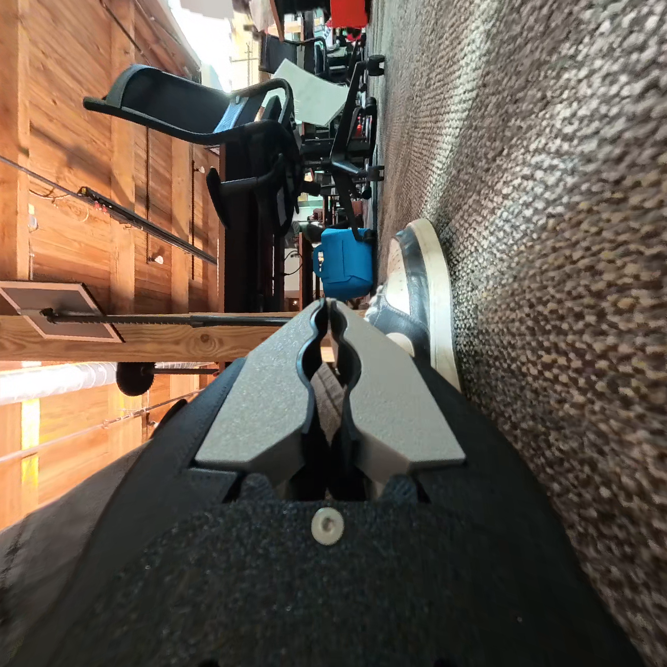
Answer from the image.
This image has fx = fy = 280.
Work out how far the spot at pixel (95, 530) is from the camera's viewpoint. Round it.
5 cm
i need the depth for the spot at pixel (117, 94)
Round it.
99 cm
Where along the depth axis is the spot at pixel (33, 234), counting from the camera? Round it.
286 cm
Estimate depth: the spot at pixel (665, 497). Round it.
9 cm
